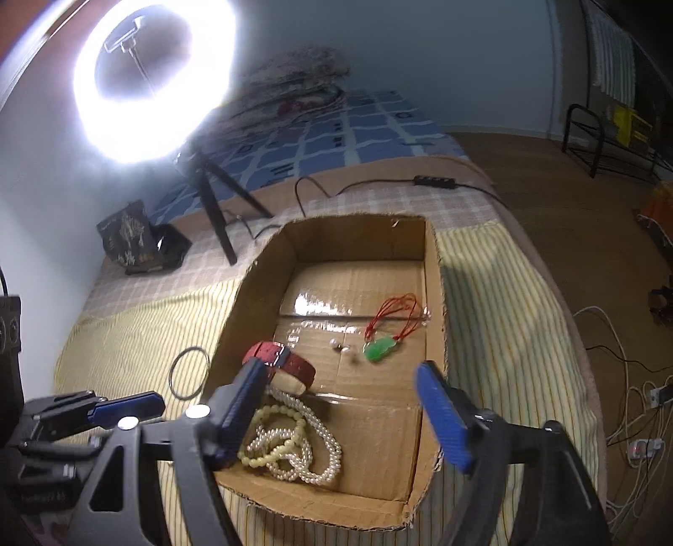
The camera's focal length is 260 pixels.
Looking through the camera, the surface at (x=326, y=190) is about 17.2 inches away.
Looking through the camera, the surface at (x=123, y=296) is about 16.1 inches away.
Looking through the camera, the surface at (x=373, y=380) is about 8.4 inches away.
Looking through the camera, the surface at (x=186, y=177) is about 12.2 inches away.
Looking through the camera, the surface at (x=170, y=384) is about 10.2 inches away.
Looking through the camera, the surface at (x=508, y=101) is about 41.4 inches away.
